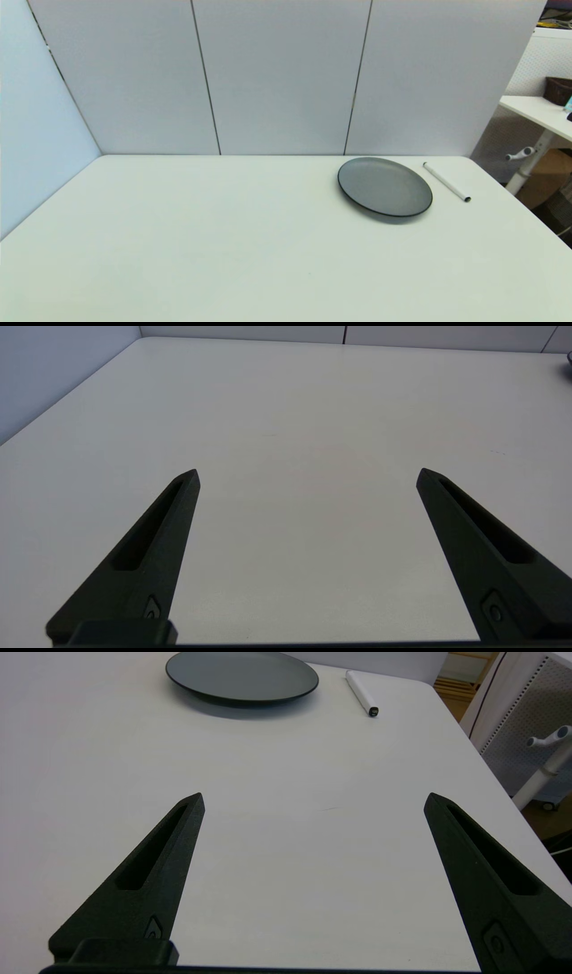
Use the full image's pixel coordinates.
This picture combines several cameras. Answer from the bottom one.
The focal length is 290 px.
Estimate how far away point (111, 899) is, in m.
0.07
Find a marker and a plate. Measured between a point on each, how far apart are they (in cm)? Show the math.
Marker: at (362, 692), depth ≈ 45.6 cm
Plate: at (242, 674), depth ≈ 46.3 cm
Difference across the image ≈ 19.5 cm
Depth difference = 46.3 - 45.6 = 0.7 cm
Distance = √(difference across the image² + depth difference²) = √(19.5² + 0.7²) = 19.5 cm
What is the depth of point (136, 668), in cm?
46.2
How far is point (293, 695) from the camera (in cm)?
39.4
